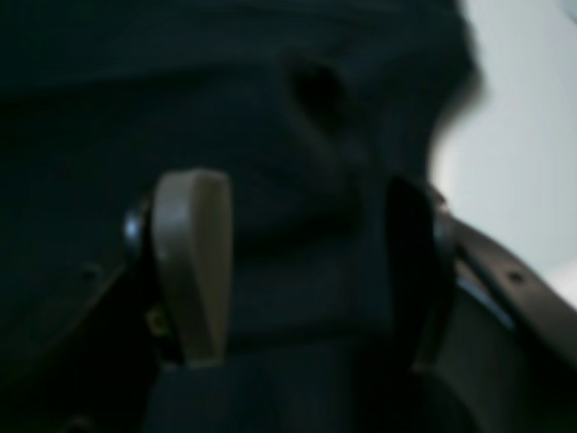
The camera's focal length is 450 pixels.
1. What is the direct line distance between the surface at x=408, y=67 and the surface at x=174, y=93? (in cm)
11.8 cm
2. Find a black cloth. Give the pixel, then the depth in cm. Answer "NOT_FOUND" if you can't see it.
x=24, y=108, 19.6 cm
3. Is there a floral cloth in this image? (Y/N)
N
